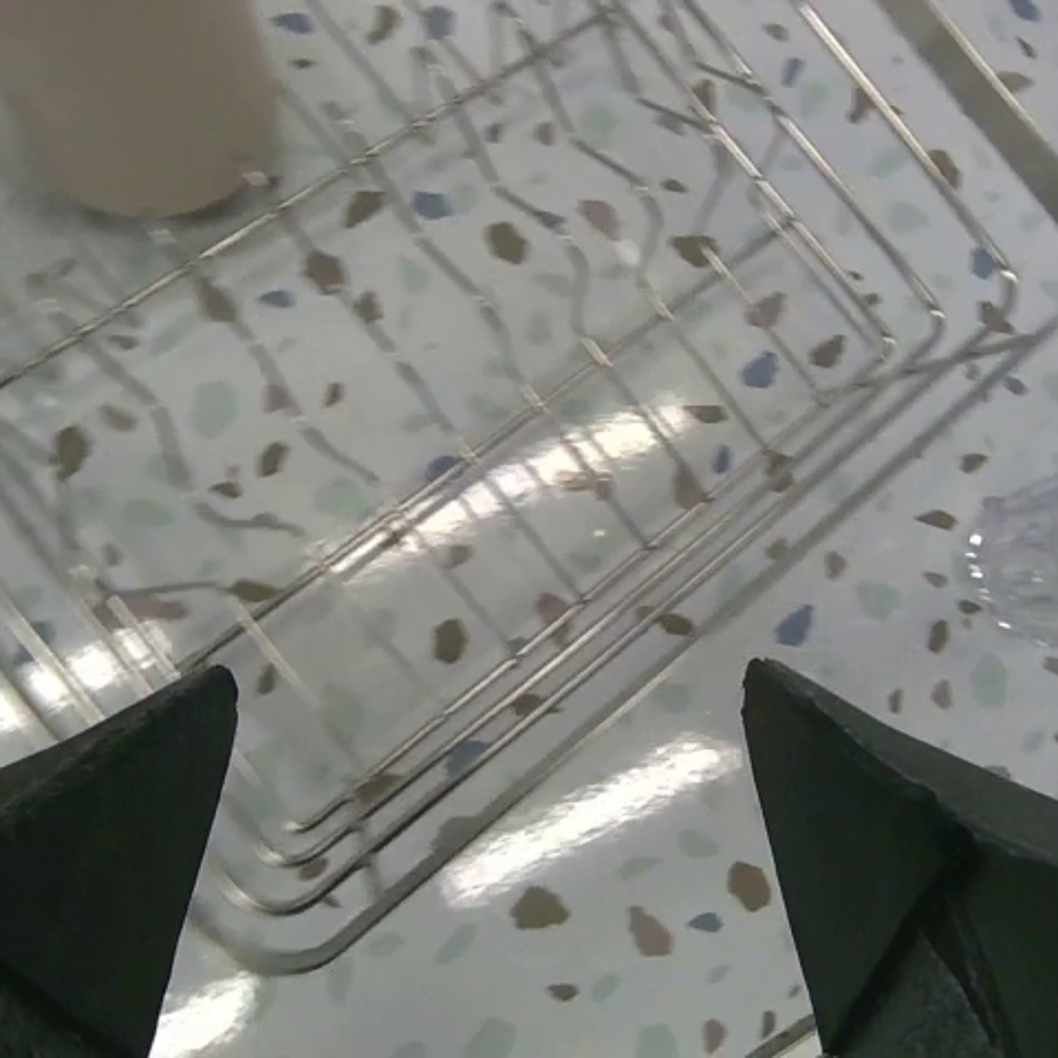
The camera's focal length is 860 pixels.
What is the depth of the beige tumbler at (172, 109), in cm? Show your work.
Actual size ≈ 7.2 cm
Edge pixels: (12, 109), (276, 109)
Size in pixels = 276 - 12 = 264 px
Distance from the camera = focal length * actual size / size in pixels = 860 * 7.2 / 264 = 23.5 cm
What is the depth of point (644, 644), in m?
0.318
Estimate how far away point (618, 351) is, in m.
0.336
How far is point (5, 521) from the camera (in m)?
0.287
